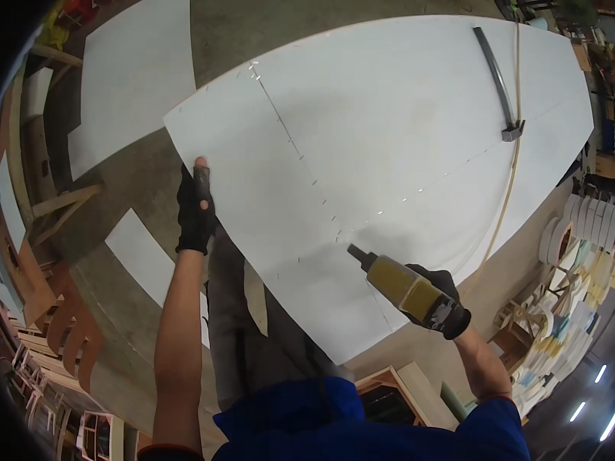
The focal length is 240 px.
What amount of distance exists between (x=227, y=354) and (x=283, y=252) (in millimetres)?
332

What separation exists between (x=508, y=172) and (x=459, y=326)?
45.7cm

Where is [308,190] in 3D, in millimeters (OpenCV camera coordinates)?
(2, -63, 367)

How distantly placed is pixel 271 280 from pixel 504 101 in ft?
2.270

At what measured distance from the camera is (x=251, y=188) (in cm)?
34.9

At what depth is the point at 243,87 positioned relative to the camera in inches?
11.56

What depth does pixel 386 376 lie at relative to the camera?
1.939m

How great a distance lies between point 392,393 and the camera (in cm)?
190.1

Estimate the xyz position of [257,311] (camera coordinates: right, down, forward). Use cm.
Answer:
(-18.4, 28.4, 79.7)

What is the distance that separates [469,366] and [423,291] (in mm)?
210

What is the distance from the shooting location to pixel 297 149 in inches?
13.44

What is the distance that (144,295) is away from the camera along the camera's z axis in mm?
1205

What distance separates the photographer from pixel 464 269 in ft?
1.623

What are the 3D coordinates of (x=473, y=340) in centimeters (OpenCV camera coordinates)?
(24.6, 17.0, 26.5)

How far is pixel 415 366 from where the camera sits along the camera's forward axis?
6.533 ft

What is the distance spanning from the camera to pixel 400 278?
0.885ft

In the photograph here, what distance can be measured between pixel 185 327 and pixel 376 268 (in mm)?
275
